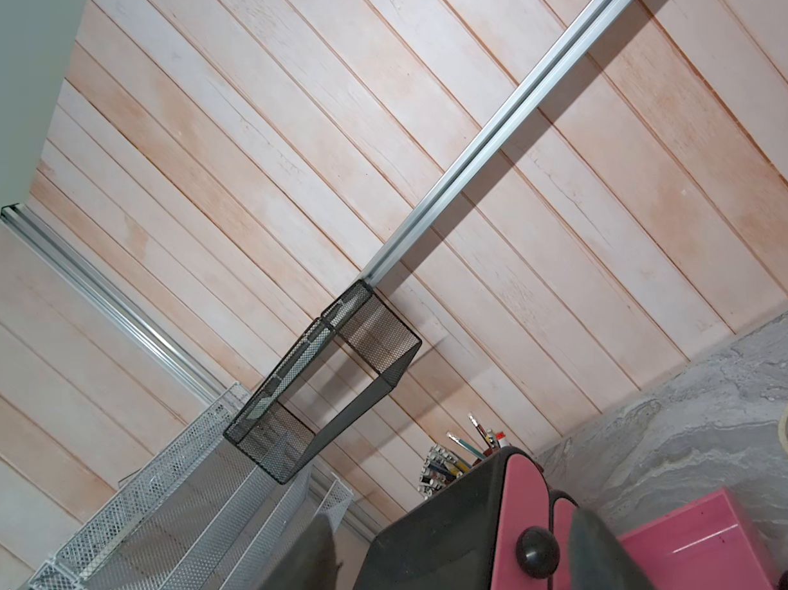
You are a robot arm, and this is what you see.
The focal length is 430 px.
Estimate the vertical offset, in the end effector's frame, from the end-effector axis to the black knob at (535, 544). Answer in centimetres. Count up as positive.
-19.6
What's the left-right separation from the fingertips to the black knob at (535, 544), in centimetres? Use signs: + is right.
5.4
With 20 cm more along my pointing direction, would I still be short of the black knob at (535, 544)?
nope
